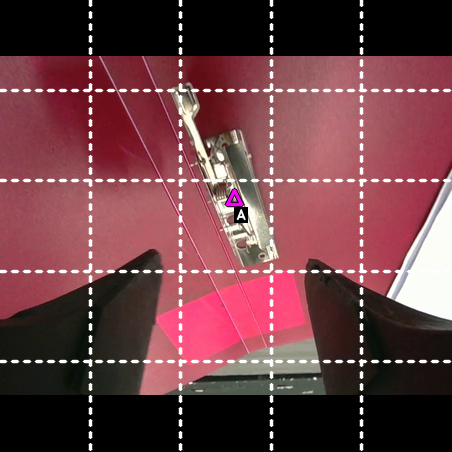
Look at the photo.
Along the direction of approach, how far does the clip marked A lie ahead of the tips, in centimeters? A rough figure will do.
6
